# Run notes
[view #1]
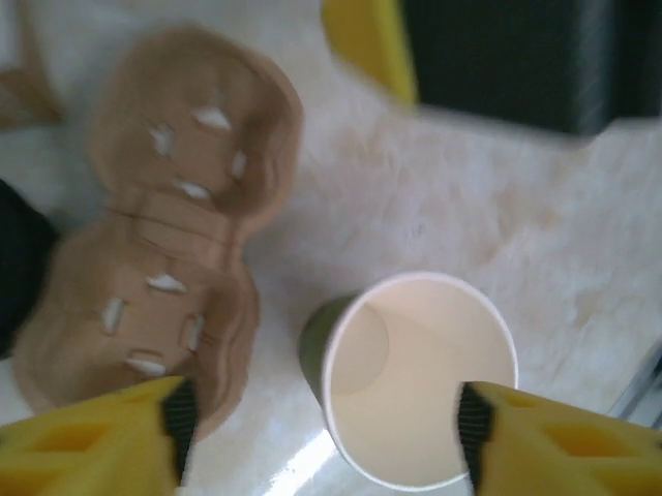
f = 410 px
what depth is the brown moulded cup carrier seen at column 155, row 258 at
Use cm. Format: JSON {"value_cm": 22.6}
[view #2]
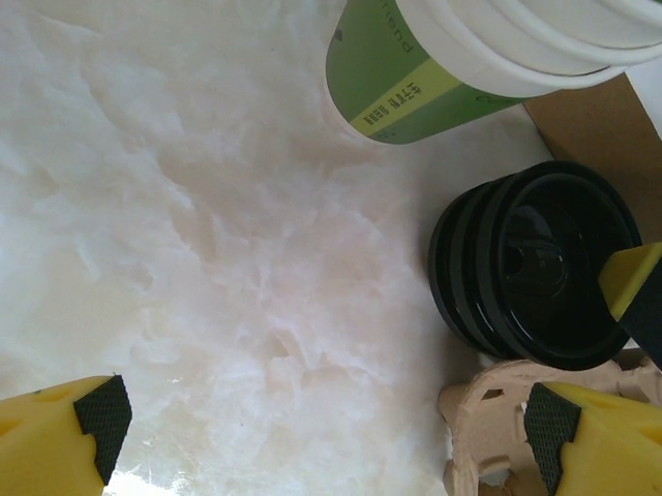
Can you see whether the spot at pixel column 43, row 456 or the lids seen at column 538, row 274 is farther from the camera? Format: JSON {"value": "lids seen at column 538, row 274"}
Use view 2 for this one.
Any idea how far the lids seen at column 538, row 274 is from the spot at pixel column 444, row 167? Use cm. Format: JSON {"value_cm": 7.2}
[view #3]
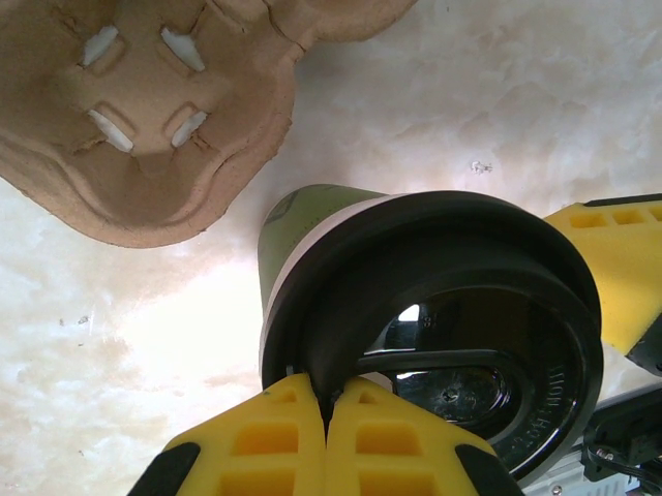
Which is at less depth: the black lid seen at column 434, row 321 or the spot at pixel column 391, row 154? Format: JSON {"value": "black lid seen at column 434, row 321"}
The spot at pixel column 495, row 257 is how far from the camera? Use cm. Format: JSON {"value_cm": 8.5}
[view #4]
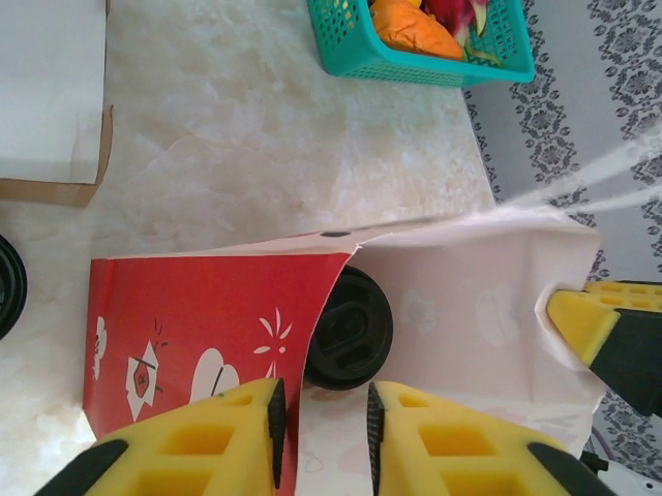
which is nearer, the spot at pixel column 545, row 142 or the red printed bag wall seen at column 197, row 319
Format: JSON {"value": "red printed bag wall seen at column 197, row 319"}
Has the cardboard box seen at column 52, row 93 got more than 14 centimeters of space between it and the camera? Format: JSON {"value": true}
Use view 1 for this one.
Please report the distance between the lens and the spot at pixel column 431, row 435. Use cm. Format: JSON {"value_cm": 19.0}
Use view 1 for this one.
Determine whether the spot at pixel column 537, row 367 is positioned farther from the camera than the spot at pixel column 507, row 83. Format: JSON {"value": true}
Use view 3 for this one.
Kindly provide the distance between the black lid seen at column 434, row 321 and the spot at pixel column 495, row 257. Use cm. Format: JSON {"value_cm": 1.9}
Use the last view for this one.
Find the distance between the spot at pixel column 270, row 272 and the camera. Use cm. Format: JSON {"value_cm": 11.6}
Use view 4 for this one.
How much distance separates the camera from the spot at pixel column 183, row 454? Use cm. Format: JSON {"value_cm": 7.0}
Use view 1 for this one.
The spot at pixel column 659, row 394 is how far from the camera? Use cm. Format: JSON {"value_cm": 33.9}
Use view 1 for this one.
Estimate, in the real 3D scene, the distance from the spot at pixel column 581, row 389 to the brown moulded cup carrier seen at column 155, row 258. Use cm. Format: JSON {"value_cm": 32.8}
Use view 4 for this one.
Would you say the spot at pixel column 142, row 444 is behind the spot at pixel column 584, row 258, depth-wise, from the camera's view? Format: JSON {"value": false}
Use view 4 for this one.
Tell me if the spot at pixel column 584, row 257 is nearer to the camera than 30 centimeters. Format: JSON {"value": true}
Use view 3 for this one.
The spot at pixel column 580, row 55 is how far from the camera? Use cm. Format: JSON {"value_cm": 23.4}
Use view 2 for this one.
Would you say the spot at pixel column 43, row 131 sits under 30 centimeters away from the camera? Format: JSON {"value": true}
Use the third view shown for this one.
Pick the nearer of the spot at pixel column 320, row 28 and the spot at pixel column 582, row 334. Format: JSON {"value": "spot at pixel column 582, row 334"}
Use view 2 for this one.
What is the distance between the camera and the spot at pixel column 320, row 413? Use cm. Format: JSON {"value_cm": 19.7}
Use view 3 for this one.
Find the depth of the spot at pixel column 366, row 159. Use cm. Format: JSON {"value_cm": 21.8}
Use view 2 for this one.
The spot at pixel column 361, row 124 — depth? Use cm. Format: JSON {"value_cm": 18.3}
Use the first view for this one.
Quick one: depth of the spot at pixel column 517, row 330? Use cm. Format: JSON {"value_cm": 30.7}
